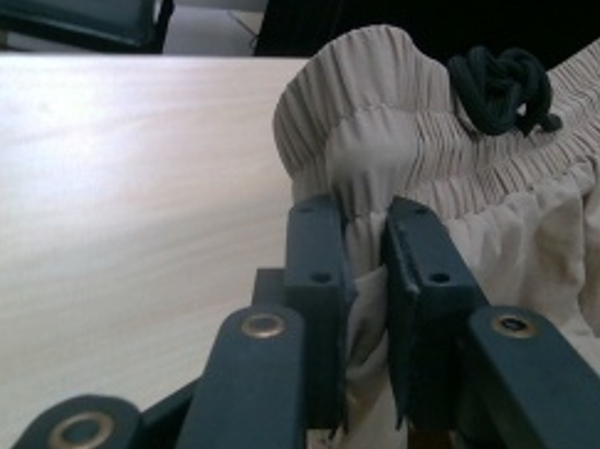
Question: I wonder if point (18, 72) is further away from the camera than point (28, 28). Format: JSON
Answer: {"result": false}

Question: Compute the depth of point (206, 35) in camera coordinates. In centimeters, please. Format: JSON
Answer: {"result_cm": 194.1}

Question: Answer this for the image: point (20, 280) closer to the camera than point (282, 183)? Format: JSON
Answer: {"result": true}

Question: What depth would a depth sensor at the camera report for point (151, 87)? In centimeters, please. Format: JSON
Answer: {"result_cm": 45.9}

Question: What's the distance to point (159, 277) from the camera position? In centimeters, please. Format: JSON
Answer: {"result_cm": 30.5}

